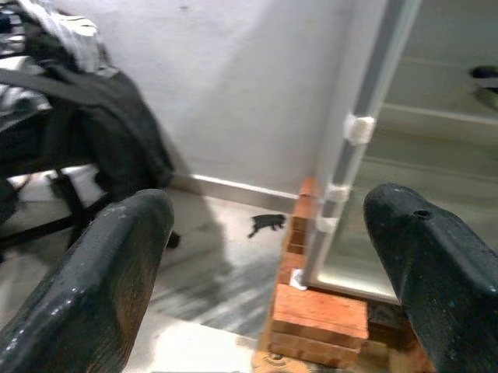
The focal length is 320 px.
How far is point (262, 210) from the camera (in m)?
1.152
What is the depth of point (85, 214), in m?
0.964
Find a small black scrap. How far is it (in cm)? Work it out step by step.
Pixel: (275, 221)
Edge pixels: (253, 226), (285, 217)
Apparent size = √((285 - 253)² + (226 - 217)²) = 33 px
Real size ≈ 12.2 cm
Distance = focal length × real size / apparent size = 320 × 12.2 / 33 = 118.3 cm
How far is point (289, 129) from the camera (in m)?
0.950
